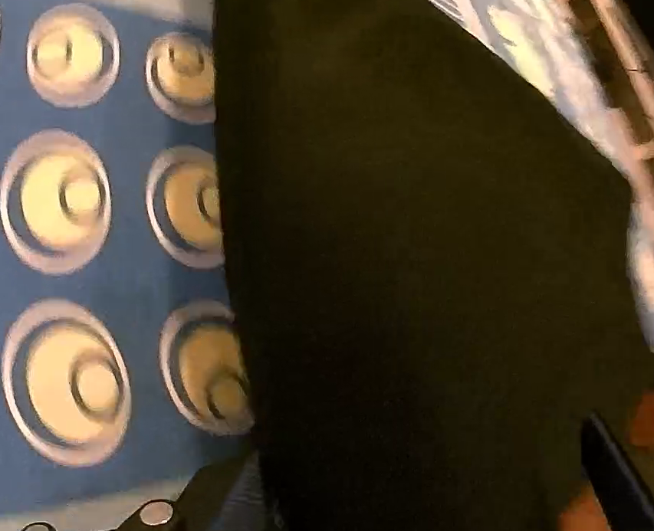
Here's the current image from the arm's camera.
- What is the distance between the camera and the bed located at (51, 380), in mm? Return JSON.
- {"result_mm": 96}
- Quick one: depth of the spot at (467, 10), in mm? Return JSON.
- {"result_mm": 363}
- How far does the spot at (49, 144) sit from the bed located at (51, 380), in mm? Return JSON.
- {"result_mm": 62}
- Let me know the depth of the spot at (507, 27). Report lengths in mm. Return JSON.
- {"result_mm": 428}
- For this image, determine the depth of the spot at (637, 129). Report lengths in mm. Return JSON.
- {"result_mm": 1451}
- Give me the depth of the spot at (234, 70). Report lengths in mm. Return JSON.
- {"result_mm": 137}
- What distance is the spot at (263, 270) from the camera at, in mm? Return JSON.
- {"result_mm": 127}
